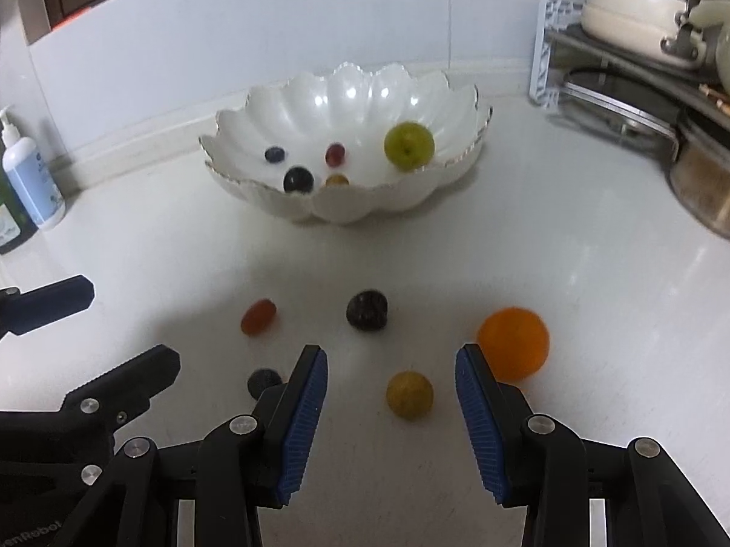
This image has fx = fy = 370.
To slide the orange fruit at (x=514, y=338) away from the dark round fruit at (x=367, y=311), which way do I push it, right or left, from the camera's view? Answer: right
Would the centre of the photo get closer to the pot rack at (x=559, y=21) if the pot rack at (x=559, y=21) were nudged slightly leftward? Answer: yes
